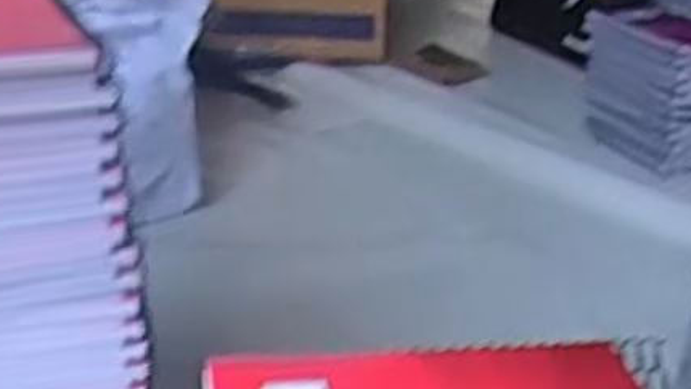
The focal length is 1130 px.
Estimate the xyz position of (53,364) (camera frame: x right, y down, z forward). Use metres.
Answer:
(-0.121, 0.071, 0.475)

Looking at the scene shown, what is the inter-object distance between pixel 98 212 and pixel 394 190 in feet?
2.076

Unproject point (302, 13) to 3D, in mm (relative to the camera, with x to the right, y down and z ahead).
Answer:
(-46, -199, 1286)

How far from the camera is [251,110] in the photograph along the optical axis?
1.171 m

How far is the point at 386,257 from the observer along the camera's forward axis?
963 millimetres

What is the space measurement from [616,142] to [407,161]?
0.208m

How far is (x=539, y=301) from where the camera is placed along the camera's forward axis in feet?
2.791

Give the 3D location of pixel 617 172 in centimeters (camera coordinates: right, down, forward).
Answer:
(26.4, -2.1, 108.1)

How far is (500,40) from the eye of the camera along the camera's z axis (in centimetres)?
142.9

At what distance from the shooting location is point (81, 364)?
478 mm

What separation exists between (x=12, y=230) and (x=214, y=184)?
576 mm

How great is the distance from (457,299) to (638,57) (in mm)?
324

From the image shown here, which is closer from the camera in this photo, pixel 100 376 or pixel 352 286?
pixel 100 376

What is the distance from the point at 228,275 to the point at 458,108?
1.339 feet

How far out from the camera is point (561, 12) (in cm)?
137.7

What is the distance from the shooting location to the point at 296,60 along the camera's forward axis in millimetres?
1280

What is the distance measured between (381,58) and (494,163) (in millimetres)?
243

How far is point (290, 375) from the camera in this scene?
0.336 meters

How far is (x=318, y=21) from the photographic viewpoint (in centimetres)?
131.4

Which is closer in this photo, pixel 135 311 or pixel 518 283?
pixel 135 311
